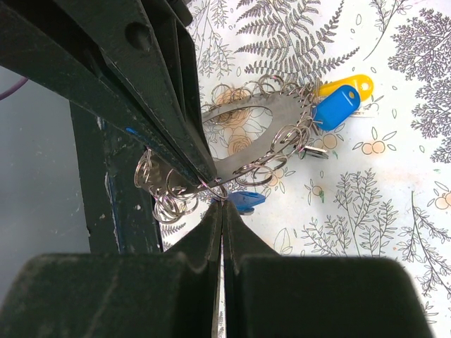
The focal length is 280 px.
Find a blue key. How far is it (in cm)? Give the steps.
Pixel: (342, 102)
Edge pixels: (327, 97), (345, 117)
Apparent size = sqrt((345 - 327)^2 + (117 - 97)^2) = 27 px
True size: about 2.1 cm
Distance = focal length * true size / apparent size = 280 * 2.1 / 27 = 21.8 cm
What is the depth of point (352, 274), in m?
0.032
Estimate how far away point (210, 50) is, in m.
0.283
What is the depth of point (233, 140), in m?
0.272
